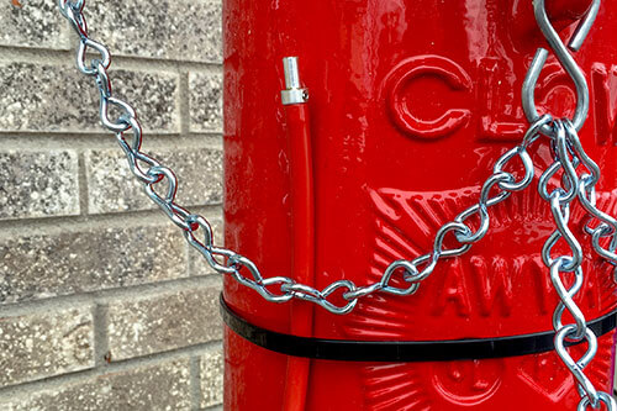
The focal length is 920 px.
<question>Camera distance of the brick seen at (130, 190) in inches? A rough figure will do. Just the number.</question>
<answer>35</answer>
